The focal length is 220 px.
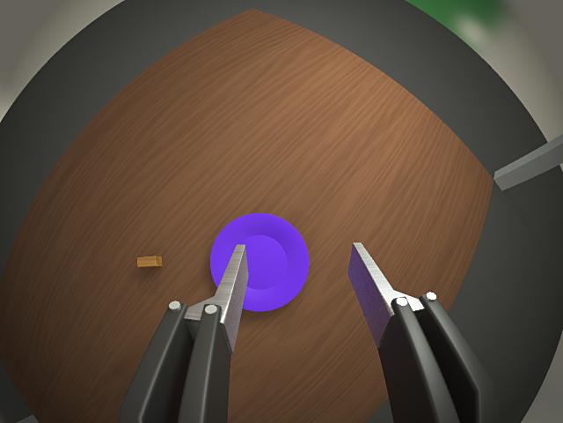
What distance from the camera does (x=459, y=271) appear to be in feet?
1.452

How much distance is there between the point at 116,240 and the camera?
16.16 inches

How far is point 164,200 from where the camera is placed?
17.32 inches

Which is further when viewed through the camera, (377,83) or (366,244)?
(377,83)

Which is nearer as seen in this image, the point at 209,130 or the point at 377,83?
the point at 209,130

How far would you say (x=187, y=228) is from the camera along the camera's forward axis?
43.0cm

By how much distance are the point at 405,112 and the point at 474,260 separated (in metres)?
1.329

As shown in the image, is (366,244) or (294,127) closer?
(366,244)

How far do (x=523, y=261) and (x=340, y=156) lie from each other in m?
2.358

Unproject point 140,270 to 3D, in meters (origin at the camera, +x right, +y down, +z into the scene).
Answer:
(-0.304, 0.128, 0.400)

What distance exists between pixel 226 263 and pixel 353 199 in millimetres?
297

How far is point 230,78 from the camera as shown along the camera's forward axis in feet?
1.739

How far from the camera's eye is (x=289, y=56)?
566mm

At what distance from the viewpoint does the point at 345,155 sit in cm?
49.2

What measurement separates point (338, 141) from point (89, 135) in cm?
72.4

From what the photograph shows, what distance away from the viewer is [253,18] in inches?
24.45

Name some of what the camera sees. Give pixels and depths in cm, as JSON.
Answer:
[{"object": "plate", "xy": [266, 259], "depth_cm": 42.2}, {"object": "block", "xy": [149, 262], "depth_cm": 37.9}]

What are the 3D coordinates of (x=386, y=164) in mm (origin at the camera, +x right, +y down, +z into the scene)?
(258, -115, 495)
